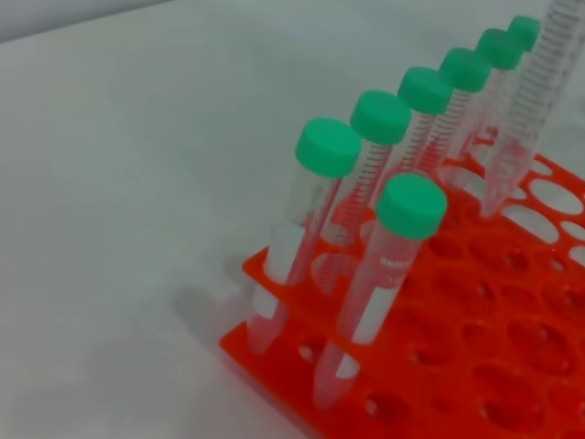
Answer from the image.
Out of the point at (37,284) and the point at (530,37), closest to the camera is the point at (37,284).
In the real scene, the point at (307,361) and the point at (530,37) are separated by 0.187 metres, point to point.
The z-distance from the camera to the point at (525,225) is 0.373 metres.
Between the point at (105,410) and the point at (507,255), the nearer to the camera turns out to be the point at (105,410).
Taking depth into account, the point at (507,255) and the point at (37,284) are 0.205 metres apart.
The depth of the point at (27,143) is 0.370 metres.
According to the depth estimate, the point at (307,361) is 0.301 metres from the camera.
